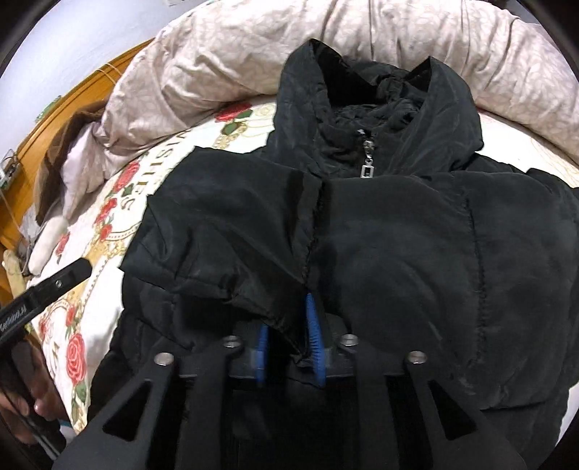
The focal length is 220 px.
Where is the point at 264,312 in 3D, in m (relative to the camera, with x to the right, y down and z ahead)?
(-0.011, 0.031, 0.096)

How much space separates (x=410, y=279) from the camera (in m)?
0.103

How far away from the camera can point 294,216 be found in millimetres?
129

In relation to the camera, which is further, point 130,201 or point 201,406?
point 130,201

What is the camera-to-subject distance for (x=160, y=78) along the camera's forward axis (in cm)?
36.3

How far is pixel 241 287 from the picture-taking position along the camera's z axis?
0.323 ft

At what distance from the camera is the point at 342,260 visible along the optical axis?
121mm

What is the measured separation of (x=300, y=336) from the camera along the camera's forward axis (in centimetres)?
10.4

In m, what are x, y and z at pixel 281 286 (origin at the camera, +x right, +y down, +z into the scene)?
(-0.003, 0.021, 0.106)

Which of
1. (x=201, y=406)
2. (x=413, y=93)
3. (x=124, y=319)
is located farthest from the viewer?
(x=413, y=93)

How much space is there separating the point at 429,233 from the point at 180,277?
133mm

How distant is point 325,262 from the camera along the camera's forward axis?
0.124 metres

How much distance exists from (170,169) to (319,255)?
383 millimetres

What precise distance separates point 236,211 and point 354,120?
0.690 feet

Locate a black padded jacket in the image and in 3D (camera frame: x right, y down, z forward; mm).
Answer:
(398,231), at (62, -6, 115)

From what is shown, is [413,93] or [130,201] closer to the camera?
[413,93]

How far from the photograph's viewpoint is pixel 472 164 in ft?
0.480

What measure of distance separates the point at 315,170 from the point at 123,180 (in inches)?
20.46
